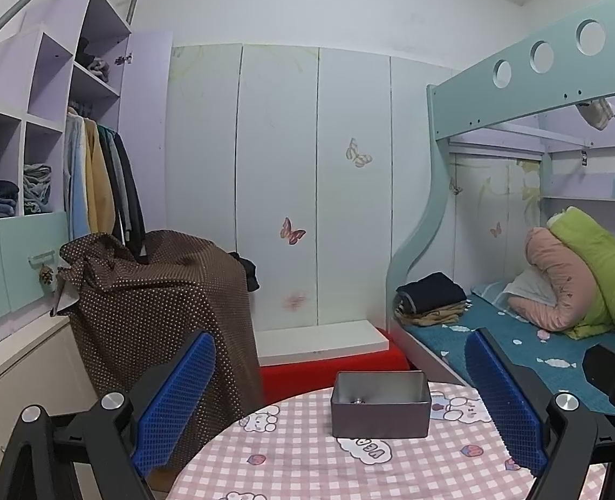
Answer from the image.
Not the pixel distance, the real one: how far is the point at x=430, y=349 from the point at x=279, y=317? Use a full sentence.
Going straight from the point at x=430, y=349 to the point at x=279, y=317 covers 78 centimeters.
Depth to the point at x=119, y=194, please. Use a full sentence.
The distance from the camera to the point at x=119, y=194 is 124 centimeters.
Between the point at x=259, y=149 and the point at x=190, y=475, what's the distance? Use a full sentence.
Between the point at x=259, y=149 and the point at x=190, y=475, the distance is 147 centimeters.
